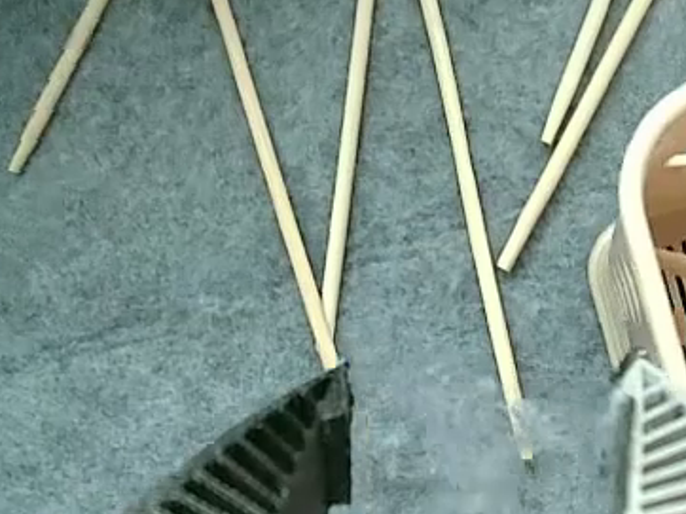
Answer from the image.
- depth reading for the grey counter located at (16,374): 302 mm
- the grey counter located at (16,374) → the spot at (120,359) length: 38 mm
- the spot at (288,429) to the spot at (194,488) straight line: 19 mm
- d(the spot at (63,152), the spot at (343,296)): 110 mm
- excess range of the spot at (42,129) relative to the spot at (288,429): 174 mm
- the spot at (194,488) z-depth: 110 mm
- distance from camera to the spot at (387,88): 286 mm
